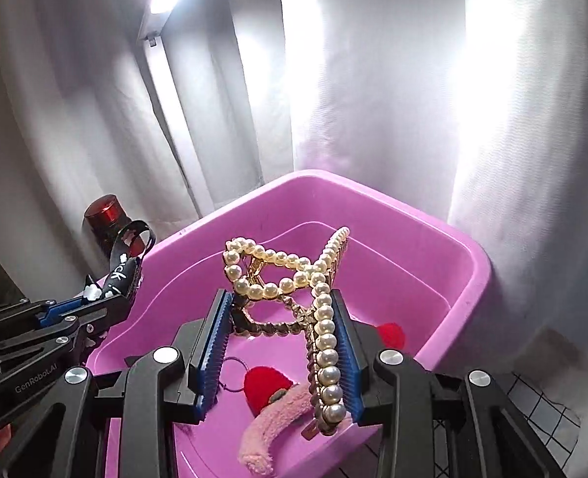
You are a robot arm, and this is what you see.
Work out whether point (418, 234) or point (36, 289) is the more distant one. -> point (36, 289)
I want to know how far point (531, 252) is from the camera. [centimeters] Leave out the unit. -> 16.5
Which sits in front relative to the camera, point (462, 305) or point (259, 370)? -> point (462, 305)
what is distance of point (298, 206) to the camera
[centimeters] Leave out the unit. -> 36.0
